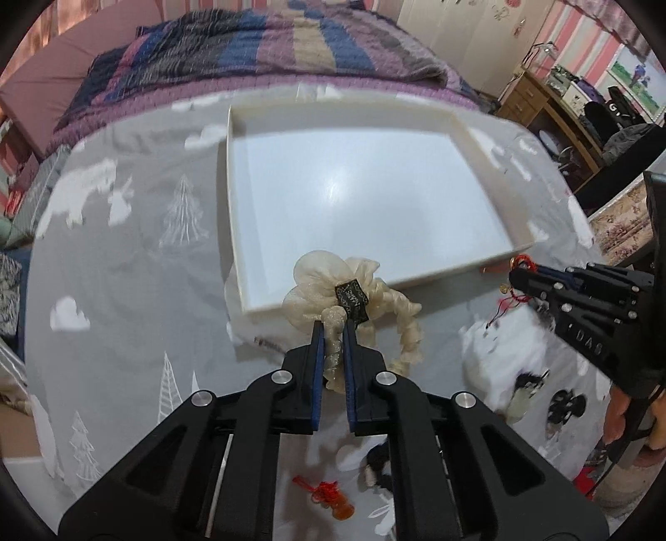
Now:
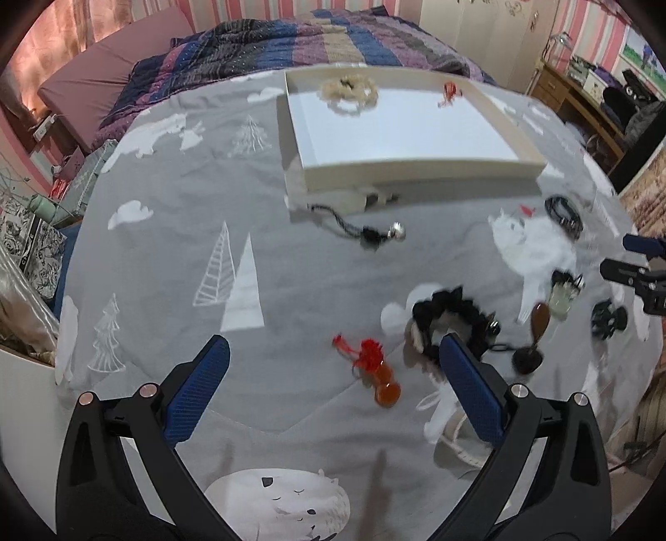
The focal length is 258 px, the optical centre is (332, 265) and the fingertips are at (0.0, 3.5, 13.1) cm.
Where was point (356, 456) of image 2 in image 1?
out of view
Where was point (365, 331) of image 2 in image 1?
[321, 469]
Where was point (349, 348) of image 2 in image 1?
[308, 483]
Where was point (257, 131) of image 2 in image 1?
[192, 206]
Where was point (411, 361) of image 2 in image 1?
[364, 487]
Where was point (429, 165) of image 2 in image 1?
[400, 285]
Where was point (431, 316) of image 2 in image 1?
[383, 460]
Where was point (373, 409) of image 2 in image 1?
[331, 520]
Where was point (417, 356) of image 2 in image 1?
[369, 486]
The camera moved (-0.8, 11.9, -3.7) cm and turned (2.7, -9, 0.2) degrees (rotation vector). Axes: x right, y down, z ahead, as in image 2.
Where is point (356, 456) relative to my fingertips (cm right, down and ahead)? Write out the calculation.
Same point in image 1: out of view, so can't triangulate
Estimated depth ≈ 14.2 cm
Right of the camera ≈ 1.7 cm
Down from the camera ≈ 13.2 cm
From the fingertips = (right, down, depth) − fingertips = (1.7, 13.2, 14.2) − (0.0, 3.5, 13.1) = (1.7, 9.7, 1.1) cm
Would closing now pinch that exact spot? no
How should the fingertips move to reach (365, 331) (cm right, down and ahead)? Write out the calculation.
Same point in image 1: (321, 469)
Lens distortion: too large to triangulate
Estimated depth ≈ 18.3 cm
Right of the camera = (x − centre x) × depth / focal length = (365 − 332) × 18.3 / 258 = 2.3 cm
Down from the camera = (y − centre y) × depth / focal length = (331 − 265) × 18.3 / 258 = 4.7 cm
From the fingertips = (right, down, depth) − fingertips = (2.3, 4.7, 18.3) − (0.0, 3.5, 13.1) = (2.3, 1.2, 5.2) cm
Would closing now pinch that exact spot? no
